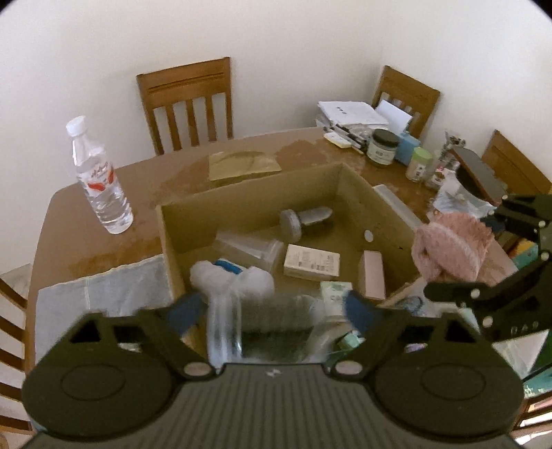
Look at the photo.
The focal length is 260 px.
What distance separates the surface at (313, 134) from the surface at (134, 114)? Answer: ~0.740 m
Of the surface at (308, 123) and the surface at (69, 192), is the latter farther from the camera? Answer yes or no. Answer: No
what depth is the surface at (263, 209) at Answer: ~0.380 m
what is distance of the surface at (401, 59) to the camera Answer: ~1.008 m
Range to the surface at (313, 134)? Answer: ~0.672 m
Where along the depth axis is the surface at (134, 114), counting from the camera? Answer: ~0.867 m
